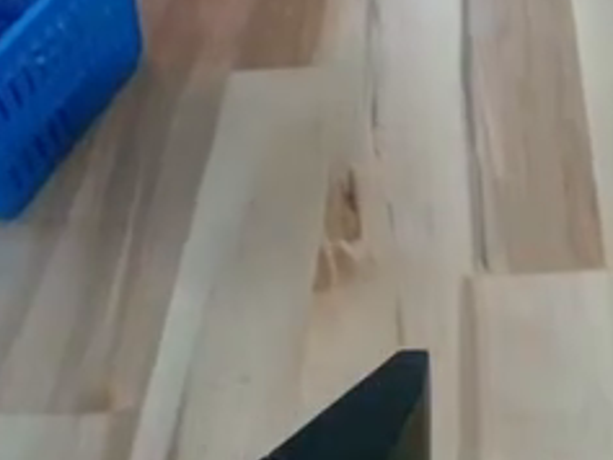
In the depth comparison of pixel column 133, row 42 and pixel column 270, row 285, the closer one is pixel column 270, row 285.
Of the pair pixel column 278, row 394 and pixel column 567, row 127, the one farther out is pixel column 567, row 127.
As far as I can tell, pixel column 575, row 52 is 29.9 cm from the camera.
The 3D distance between pixel column 575, row 52 and pixel column 567, row 127 comes to 4.0 cm.
